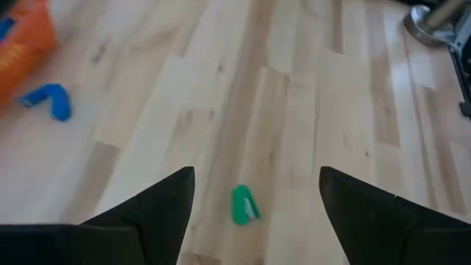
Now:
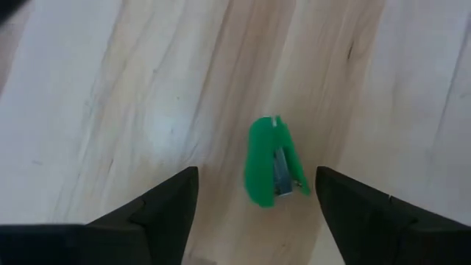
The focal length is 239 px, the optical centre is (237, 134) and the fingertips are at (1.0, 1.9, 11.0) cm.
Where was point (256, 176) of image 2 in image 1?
[238, 210]
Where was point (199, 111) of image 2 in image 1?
[208, 186]
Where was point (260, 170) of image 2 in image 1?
[239, 208]
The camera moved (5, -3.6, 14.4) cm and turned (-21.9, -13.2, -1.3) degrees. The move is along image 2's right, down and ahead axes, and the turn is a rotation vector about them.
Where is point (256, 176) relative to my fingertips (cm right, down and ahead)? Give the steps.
Match in image 1: (238, 210)
Lens distortion: small
With the camera's turn undone = (238, 210) rotated by (21.9, 13.2, 1.3) degrees = (293, 117)
Parallax in y = 117 - 176 = -59 px
Pixels from centre = 117 - 134 = -17 px
Depth = (focal length * move down - pixels from centre * move ahead) / parallax = (239 * (-3.6) - (-17) * 14.4) / (-59) = (-860.4 - (-244.8)) / (-59) = -615.6 / (-59) = 10.4 cm
Right of the camera = (x - centre x) * depth / focal length = (256 - 237) * 10.4 / 239 = 0.8 cm
Down from the camera = (y - centre y) * depth / focal length = (176 - 134) * 10.4 / 239 = 1.8 cm
Offset = (right, down, depth) - fingertips = (0.8, 1.8, 10.4) - (1.0, 1.9, 11.0) = (-0.2, -0.1, -0.6) cm
If I closed now, would that point be between the fingertips? yes
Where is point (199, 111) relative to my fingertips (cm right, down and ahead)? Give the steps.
Match in image 1: (208, 186)
Lens distortion: small
With the camera's turn undone = (208, 186) rotated by (21.9, 13.2, 1.3) degrees = (264, 93)
Parallax in x = 264 - 199 = 65 px
Pixels from centre = 264 - 237 = 27 px
Depth = (focal length * move right - pixels from centre * move ahead) / parallax = (239 * 5 - 27 * 14.4) / 65 = (1195 - 388.8) / 65 = 806.2 / 65 = 12.4 cm
Right of the camera = (x - centre x) * depth / focal length = (199 - 237) * 12.4 / 239 = -2.0 cm
Down from the camera = (y - centre y) * depth / focal length = (111 - 134) * 12.4 / 239 = -1.2 cm
Offset = (right, down, depth) - fingertips = (-2.0, -1.2, 12.4) - (1.0, 1.9, 11.0) = (-3.0, -3.1, 1.4) cm
If I closed now, would that point be between the fingertips? no
